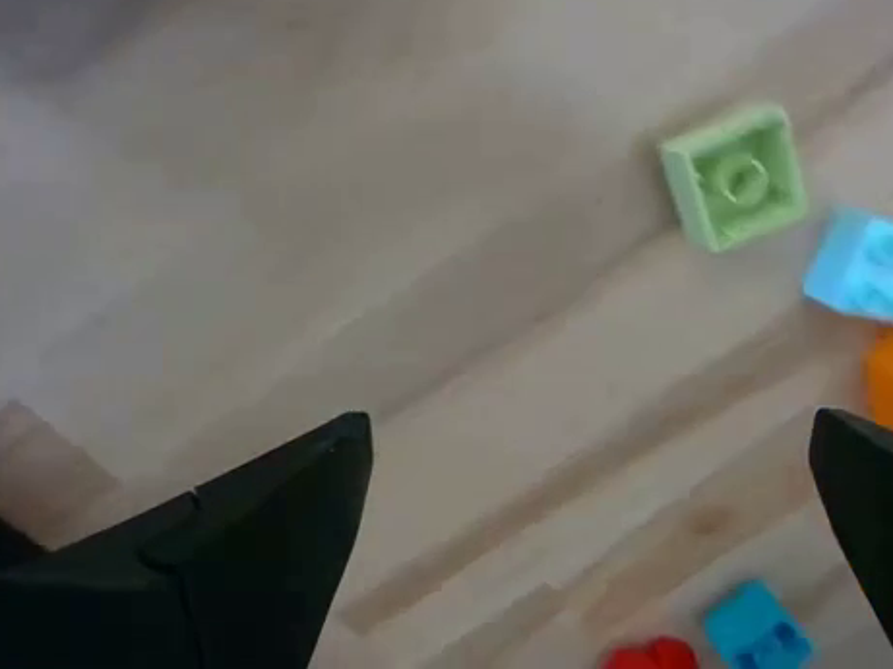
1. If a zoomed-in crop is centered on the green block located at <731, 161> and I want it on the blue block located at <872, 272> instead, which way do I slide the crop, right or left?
right
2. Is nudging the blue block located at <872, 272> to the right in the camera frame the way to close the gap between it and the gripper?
no
